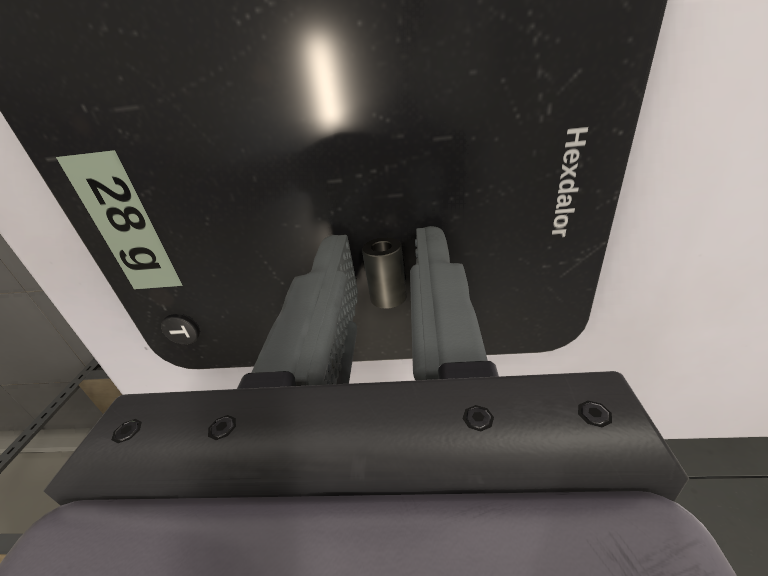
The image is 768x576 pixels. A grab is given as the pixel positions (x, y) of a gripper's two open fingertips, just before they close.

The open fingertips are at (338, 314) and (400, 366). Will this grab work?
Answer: No

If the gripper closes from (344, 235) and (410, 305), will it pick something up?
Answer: Yes

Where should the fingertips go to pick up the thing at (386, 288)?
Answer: [[341, 271], [431, 263]]

